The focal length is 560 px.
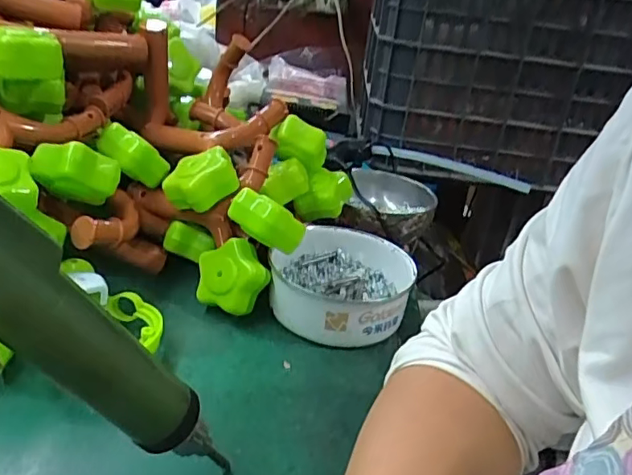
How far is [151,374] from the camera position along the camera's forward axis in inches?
11.96

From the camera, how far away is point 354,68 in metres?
1.194

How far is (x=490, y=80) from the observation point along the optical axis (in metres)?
0.690

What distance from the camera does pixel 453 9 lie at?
645mm

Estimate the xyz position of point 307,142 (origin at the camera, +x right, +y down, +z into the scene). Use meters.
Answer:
(-0.009, -0.099, 0.582)

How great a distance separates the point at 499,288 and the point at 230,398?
0.225 metres

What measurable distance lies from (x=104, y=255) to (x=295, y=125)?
227mm

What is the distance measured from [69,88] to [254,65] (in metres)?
0.422

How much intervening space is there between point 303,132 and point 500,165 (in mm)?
304

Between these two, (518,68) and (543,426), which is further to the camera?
(518,68)

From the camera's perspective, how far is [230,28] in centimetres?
88.7

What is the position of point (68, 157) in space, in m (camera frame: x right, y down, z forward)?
(-0.199, -0.064, 0.447)

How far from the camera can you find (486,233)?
3.939 ft

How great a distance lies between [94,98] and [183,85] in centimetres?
10.8

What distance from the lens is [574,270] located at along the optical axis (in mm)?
247

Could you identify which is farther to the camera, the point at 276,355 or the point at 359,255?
the point at 359,255

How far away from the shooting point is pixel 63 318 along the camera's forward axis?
0.872ft

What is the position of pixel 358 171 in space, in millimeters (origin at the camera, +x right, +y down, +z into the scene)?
(55, -86, 725)

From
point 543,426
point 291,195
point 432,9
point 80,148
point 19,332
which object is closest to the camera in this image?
point 19,332

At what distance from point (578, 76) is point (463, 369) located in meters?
0.510

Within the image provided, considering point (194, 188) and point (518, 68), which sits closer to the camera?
point (194, 188)

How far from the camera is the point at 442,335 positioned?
349 mm

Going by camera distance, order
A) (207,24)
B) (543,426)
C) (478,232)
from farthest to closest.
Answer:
(478,232) → (207,24) → (543,426)
